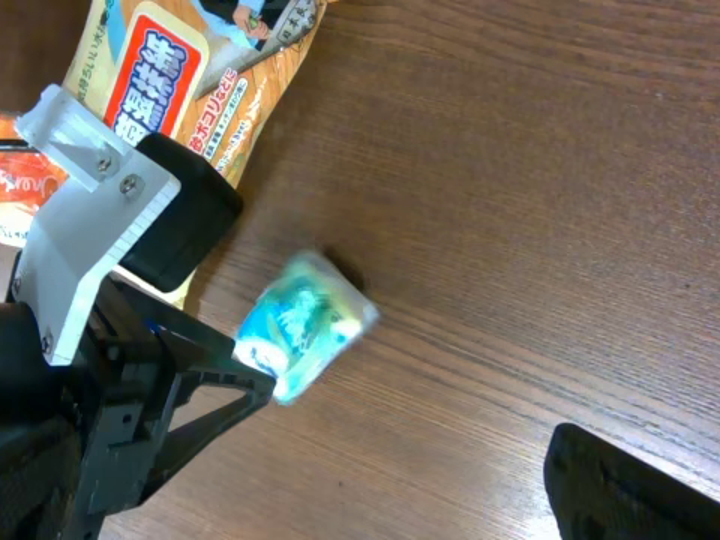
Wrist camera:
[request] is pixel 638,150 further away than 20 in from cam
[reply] no
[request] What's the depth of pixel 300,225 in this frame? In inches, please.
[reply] 10.9
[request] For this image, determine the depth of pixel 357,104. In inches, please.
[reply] 10.2
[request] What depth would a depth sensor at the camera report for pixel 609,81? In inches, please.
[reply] 9.3
